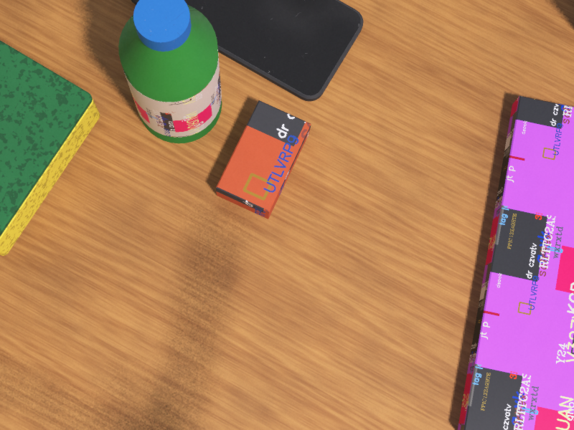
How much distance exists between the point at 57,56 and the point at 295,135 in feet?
0.573

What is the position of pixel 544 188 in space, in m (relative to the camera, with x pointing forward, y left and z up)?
(0.646, -0.169, 0.018)

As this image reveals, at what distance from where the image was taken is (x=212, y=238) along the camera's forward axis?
0.652m

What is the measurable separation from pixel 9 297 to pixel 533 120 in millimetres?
362

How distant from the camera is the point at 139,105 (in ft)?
2.017

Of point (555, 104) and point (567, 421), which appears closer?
point (567, 421)

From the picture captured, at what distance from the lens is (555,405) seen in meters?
0.617

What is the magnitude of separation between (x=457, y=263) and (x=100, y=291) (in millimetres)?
235

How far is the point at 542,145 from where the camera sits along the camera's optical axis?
25.69 inches

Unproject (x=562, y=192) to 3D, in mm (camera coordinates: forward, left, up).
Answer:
(646, -180, 15)

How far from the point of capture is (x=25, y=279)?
25.24 inches

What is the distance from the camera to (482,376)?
0.619 m

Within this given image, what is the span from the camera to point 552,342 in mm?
626

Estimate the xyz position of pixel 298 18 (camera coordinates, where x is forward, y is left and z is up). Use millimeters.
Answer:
(677, -8, 135)

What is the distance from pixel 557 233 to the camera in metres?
0.641

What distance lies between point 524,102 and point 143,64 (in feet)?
0.856

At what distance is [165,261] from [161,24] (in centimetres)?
18.0

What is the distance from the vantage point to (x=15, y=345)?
63.2 centimetres

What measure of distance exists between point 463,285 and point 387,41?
17.6 cm

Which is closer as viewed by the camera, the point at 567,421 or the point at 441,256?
the point at 567,421
